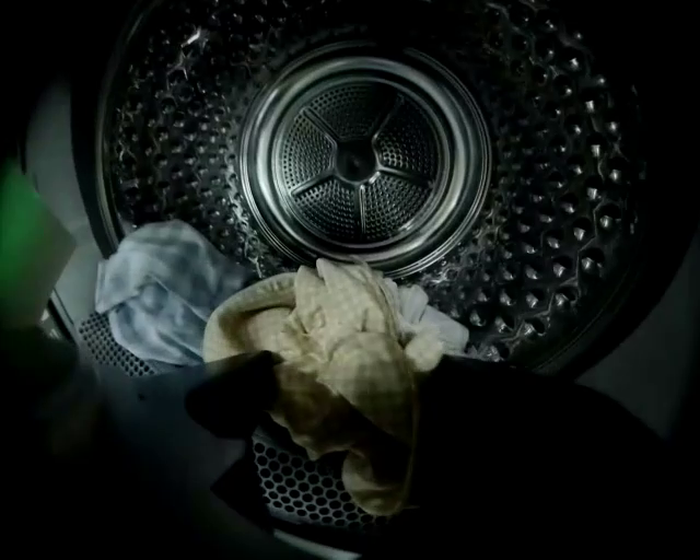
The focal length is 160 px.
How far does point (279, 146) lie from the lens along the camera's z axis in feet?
1.09

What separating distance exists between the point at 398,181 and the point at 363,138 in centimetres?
13.1

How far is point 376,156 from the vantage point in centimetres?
33.6

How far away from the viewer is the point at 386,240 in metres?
0.40

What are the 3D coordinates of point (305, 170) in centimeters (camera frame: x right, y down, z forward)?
(-10.9, -26.5, 36.7)

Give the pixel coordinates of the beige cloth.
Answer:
(327, 327)

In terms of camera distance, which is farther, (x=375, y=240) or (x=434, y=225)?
(x=375, y=240)

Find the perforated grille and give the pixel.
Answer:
[294, 481]

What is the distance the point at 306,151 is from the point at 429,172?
29.7 centimetres

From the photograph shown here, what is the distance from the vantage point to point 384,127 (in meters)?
0.30

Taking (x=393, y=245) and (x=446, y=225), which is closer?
(x=446, y=225)

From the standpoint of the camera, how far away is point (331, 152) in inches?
13.53

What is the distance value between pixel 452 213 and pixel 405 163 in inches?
6.26

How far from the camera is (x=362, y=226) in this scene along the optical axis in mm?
403

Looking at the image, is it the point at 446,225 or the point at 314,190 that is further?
the point at 314,190

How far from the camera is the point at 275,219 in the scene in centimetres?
40.3

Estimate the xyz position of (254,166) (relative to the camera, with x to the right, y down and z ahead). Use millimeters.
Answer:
(-242, -278, 342)

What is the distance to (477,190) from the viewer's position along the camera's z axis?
0.27 m

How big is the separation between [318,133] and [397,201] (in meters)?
0.25
